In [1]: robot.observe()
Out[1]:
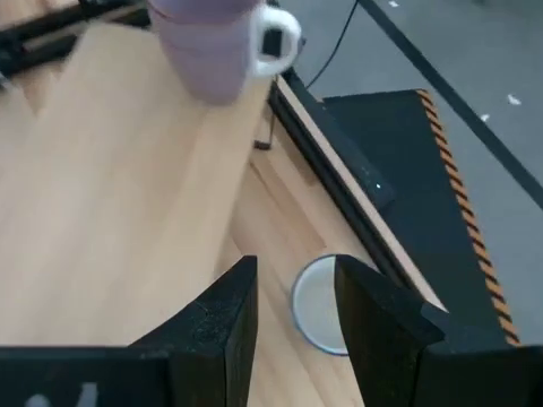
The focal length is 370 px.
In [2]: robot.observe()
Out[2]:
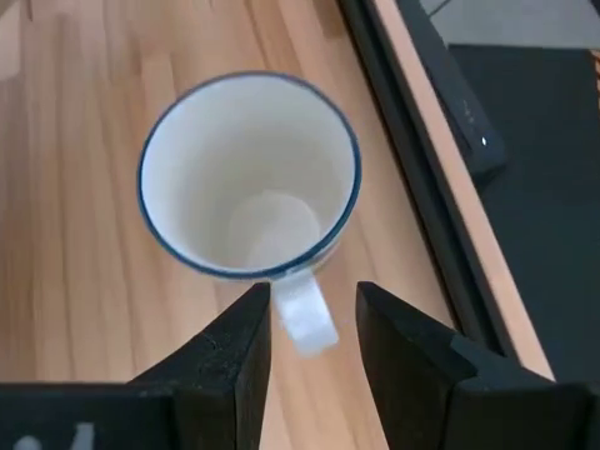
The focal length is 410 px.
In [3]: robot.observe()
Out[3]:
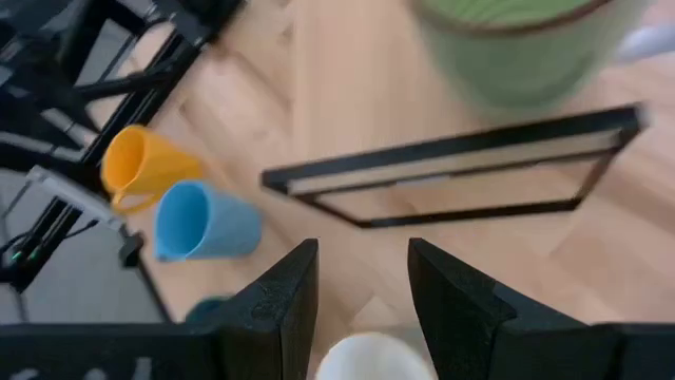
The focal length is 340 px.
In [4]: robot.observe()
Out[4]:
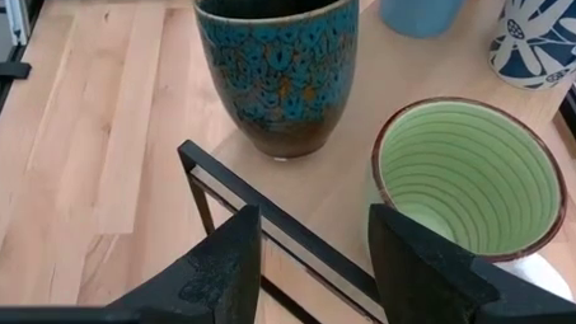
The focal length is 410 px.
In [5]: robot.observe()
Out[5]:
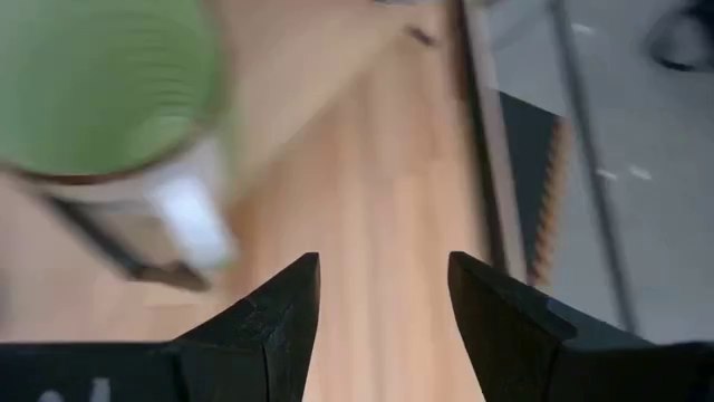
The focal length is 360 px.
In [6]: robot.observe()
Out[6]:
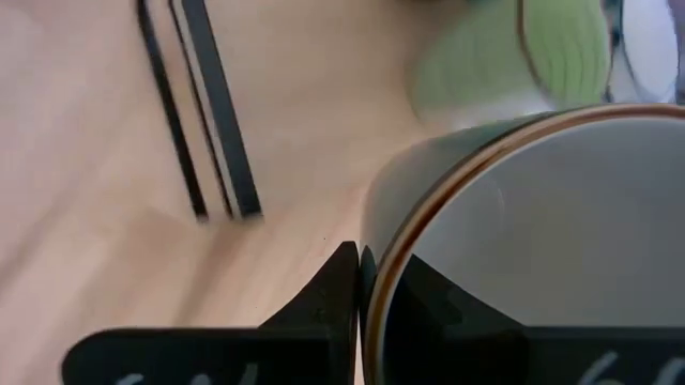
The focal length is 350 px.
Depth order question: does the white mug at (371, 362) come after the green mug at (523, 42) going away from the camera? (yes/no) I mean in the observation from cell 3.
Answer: Yes.
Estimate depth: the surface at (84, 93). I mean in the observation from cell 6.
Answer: 0.290 m from the camera.
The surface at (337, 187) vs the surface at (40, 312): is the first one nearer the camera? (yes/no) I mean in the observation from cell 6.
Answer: No.
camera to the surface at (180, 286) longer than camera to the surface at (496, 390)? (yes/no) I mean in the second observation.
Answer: Yes.
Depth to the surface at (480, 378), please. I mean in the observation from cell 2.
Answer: Roughly 0.060 m.
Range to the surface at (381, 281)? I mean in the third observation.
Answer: It's 0.362 m away.
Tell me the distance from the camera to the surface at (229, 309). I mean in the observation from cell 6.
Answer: Looks like 0.344 m.
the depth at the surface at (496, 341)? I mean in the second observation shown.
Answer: Around 0.224 m.
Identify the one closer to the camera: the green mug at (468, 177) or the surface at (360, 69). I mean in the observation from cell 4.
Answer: Looks like the green mug at (468, 177).
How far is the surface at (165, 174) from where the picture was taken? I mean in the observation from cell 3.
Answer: Estimated at 0.462 m.
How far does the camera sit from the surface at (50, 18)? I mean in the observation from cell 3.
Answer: The camera is 0.253 m from the surface at (50, 18).
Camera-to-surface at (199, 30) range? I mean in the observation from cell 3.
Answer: Approximately 0.566 m.
